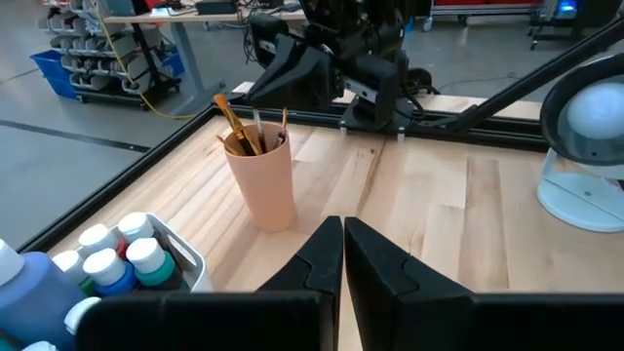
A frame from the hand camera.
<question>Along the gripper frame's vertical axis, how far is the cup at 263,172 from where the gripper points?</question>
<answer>Move 5.9 cm down.</answer>
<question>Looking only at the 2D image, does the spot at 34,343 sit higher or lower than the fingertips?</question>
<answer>The spot at 34,343 is lower in the 2D image.</answer>
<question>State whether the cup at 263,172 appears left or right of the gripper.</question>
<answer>Left, no doubt.</answer>
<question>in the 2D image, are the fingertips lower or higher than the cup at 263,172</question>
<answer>In the 2D image, the fingertips appear lower than the cup at 263,172.</answer>
